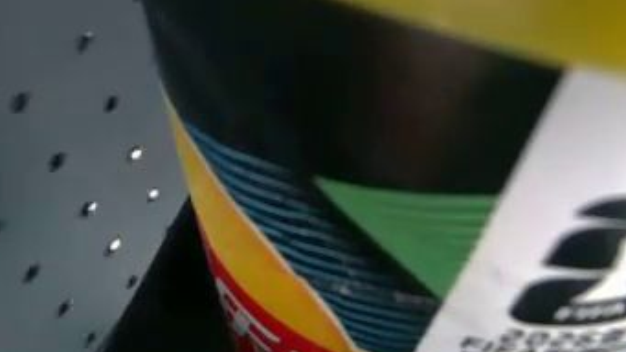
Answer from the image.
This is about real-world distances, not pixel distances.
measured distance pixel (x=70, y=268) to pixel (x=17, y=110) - 6.0 cm.
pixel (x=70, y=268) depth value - 19.7 cm.
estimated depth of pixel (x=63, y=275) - 19.4 cm.
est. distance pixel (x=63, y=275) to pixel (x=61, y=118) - 5.3 cm.
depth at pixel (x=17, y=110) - 16.0 cm.
